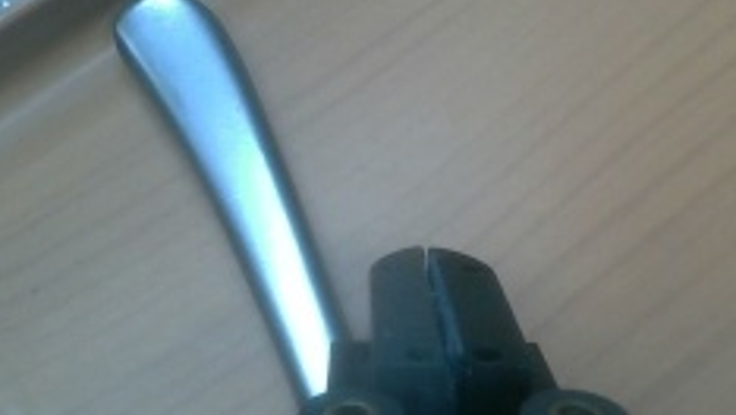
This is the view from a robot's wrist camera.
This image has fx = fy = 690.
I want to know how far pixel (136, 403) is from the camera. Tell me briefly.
Roughly 108mm.
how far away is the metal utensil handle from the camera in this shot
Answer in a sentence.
It's roughly 119mm from the lens.
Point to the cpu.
I can't see the cpu here.
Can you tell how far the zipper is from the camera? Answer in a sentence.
The camera can't see the zipper from here.
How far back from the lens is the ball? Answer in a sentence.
I'd need a view that shows the ball, and this one doesn't.
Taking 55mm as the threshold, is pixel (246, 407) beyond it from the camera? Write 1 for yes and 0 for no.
1
